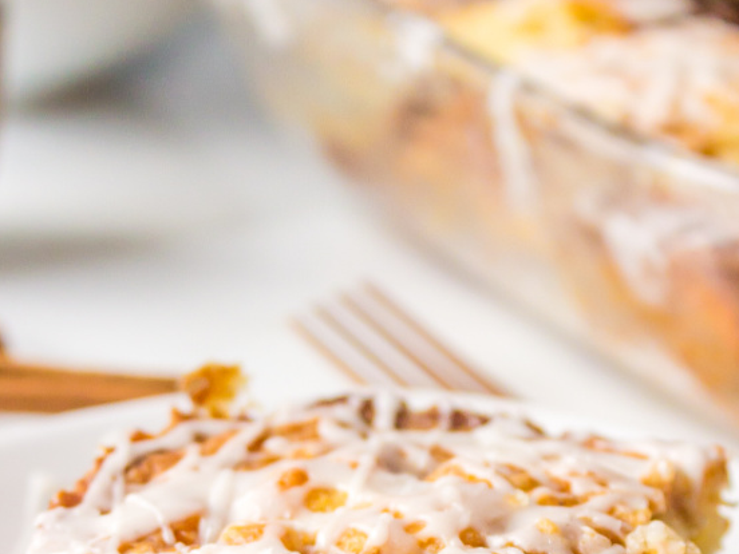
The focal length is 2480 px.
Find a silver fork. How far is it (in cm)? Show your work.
Position in the image: (386, 343)
Opposite edges: (299, 313), (513, 395)
Apparent size = sqrt((513 - 299)**2 + (395 - 313)**2) = 229 px
Physical size ~ 3.5 cm
Depth = focal length * physical size / apparent size = 2480 * 3.5 / 229 = 37.9 cm
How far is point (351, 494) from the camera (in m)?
0.27
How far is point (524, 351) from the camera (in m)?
0.41
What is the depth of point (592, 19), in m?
0.40
